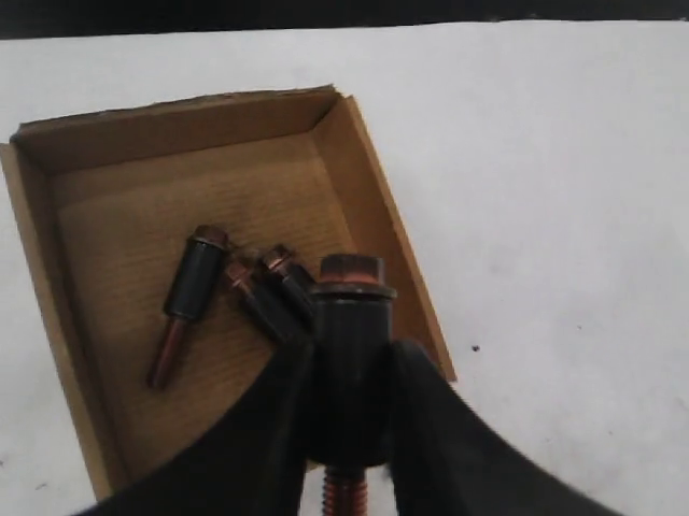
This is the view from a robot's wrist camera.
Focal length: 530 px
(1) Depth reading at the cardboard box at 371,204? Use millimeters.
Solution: The camera is separated from the cardboard box at 371,204 by 270 mm.
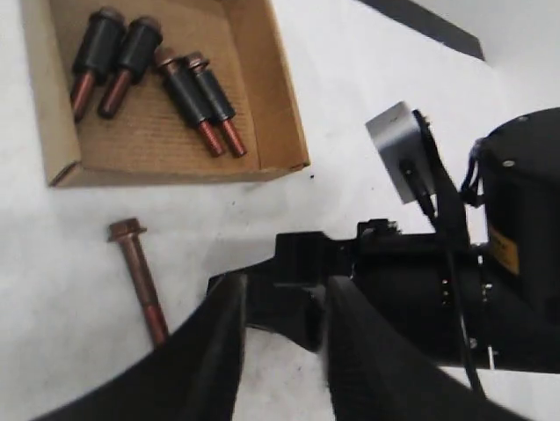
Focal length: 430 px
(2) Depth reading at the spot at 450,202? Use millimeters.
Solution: The camera is separated from the spot at 450,202 by 209 mm.
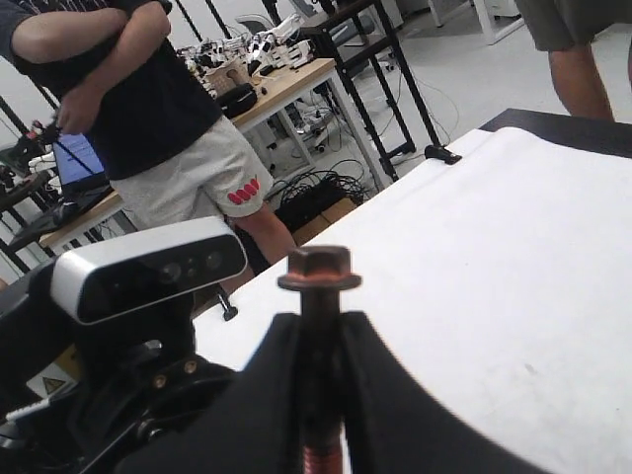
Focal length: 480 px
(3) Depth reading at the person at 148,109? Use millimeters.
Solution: The camera is separated from the person at 148,109 by 1202 mm.
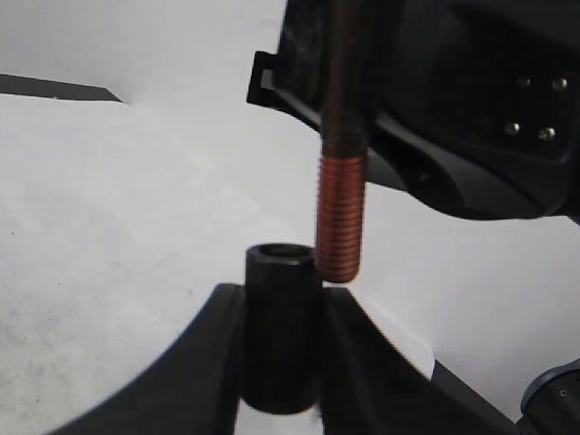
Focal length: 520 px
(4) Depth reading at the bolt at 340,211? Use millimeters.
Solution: The camera is separated from the bolt at 340,211 by 100 mm.
